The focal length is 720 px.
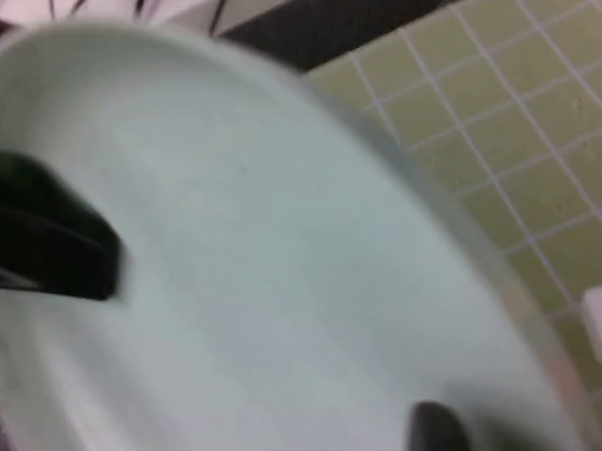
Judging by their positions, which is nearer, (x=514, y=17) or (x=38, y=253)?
(x=38, y=253)

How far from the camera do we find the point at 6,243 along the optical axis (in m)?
0.162

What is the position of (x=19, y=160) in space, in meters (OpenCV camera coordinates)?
(-0.068, -0.016, 0.174)

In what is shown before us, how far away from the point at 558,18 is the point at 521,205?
14.0 centimetres

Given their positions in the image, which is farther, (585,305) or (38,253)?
(585,305)

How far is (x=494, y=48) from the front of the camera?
0.496 meters

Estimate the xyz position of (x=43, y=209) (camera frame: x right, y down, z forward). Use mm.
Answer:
(-60, -4, 167)

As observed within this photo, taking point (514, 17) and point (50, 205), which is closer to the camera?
point (50, 205)

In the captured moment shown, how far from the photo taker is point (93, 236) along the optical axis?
17.6 centimetres

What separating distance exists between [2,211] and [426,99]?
0.374 meters

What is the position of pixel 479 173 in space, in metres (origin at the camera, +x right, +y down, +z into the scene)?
(0.110, -0.032, 0.456)

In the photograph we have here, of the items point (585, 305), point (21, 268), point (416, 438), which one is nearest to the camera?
point (416, 438)

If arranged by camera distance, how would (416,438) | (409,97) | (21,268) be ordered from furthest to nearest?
(409,97)
(21,268)
(416,438)

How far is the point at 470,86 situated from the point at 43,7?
1.313ft

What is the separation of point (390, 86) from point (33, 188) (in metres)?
0.370

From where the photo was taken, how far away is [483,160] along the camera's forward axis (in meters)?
0.459

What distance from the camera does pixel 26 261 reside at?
163 millimetres

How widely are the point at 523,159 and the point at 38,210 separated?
1.142 ft

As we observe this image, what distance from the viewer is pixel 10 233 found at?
0.162 m

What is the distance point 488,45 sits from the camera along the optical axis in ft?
1.636

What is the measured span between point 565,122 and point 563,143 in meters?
0.014

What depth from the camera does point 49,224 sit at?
165mm

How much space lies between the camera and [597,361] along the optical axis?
1.266 ft
